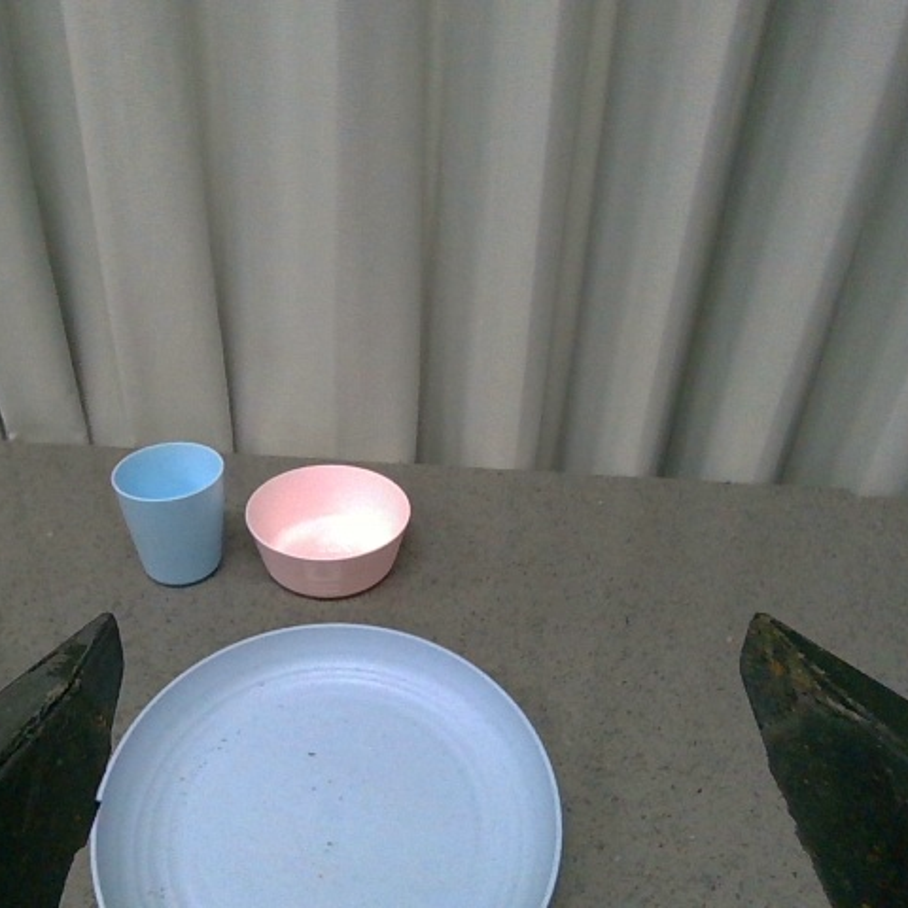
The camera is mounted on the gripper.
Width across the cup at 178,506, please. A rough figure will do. about 7 cm
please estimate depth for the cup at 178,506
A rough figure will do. about 50 cm
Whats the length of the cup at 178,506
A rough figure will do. about 11 cm
